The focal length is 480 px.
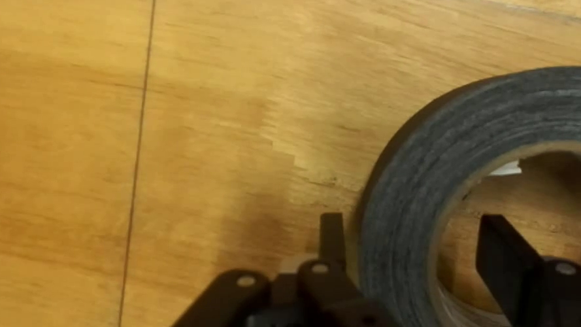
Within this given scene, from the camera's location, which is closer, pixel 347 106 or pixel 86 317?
pixel 347 106

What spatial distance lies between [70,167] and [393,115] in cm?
14.0

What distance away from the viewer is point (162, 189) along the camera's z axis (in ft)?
0.688

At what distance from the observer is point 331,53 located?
0.192m

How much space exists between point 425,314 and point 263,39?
0.121 meters

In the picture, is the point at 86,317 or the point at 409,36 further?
the point at 86,317

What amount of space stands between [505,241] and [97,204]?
167mm

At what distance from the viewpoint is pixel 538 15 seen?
178mm

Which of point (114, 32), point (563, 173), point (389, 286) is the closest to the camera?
point (389, 286)

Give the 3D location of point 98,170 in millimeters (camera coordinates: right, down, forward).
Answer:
(-82, 3, 213)

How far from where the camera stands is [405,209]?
0.146m

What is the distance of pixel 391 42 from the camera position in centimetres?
18.8

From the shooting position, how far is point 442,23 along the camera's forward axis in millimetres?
184

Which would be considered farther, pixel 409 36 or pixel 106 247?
pixel 106 247

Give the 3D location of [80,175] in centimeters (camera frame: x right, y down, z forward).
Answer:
(-9.0, 0.5, 21.5)

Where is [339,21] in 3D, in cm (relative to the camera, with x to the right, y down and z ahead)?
(1.9, -5.6, 19.0)

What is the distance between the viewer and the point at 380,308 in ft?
0.321

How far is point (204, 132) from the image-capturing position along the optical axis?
0.668ft

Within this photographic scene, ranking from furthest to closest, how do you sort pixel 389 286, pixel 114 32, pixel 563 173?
pixel 114 32 → pixel 563 173 → pixel 389 286

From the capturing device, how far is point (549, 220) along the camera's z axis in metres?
0.185

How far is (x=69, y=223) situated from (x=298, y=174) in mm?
105

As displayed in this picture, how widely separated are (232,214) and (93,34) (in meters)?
0.093

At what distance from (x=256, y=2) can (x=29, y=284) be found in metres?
0.162
